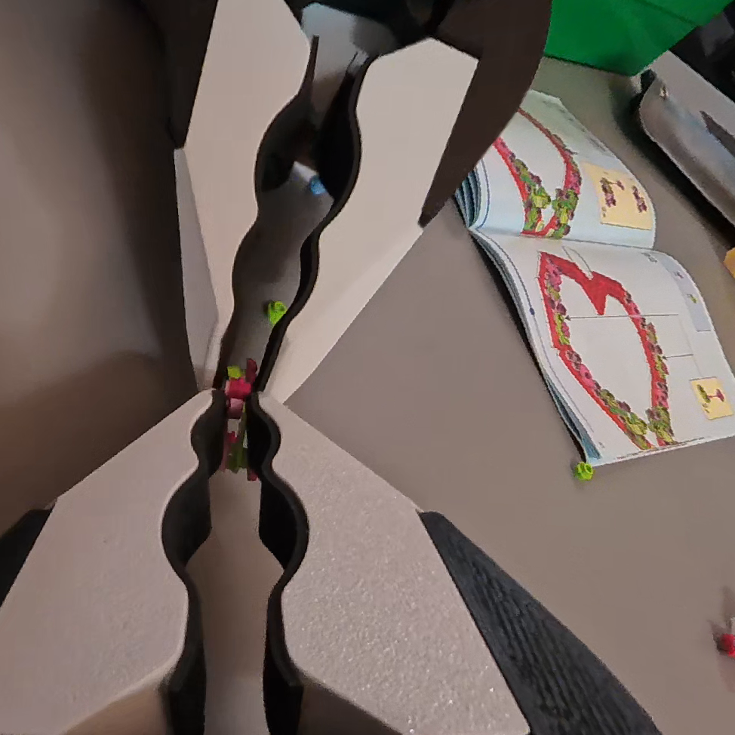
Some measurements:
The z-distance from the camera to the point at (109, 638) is 66 millimetres.
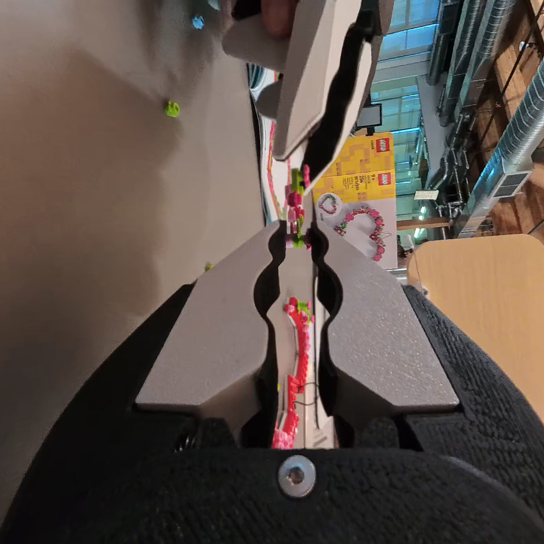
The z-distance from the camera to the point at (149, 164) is 148 millimetres.
